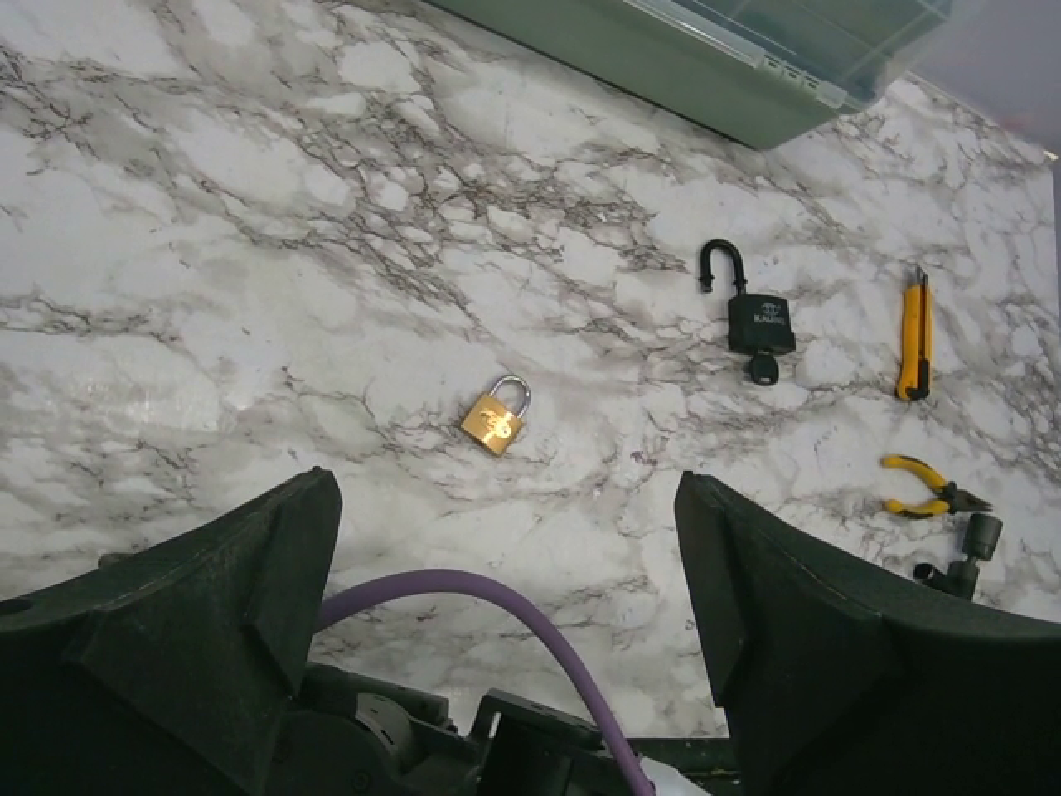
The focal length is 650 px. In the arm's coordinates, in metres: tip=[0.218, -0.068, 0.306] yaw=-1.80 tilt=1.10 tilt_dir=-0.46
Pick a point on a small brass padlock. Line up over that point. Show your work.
Small brass padlock: pixel (491, 423)
Going straight down, the gripper lands at: (336, 510)
Offset right in the picture ≈ 0.100 m
Offset up in the picture ≈ 0.060 m
Picture right, in the arm's axes = (cos(yaw), sin(yaw)) = (cos(-1.80), sin(-1.80)) = (-0.227, -0.974)
Picture up, in the arm's axes = (-sin(yaw), cos(yaw)) = (0.974, -0.227)
Move = offset right × picture right + offset up × picture up = 0.100 × (-0.227, -0.974) + 0.060 × (0.974, -0.227) = (0.036, -0.111) m
Goal = tip + move = (0.218, -0.068) + (0.036, -0.111) = (0.254, -0.179) m
Distance to move = √(0.036² + (-0.111)²) = 0.117 m
Lined up before the move (within 0.02 m)? 0.117 ≥ 0.02, so no
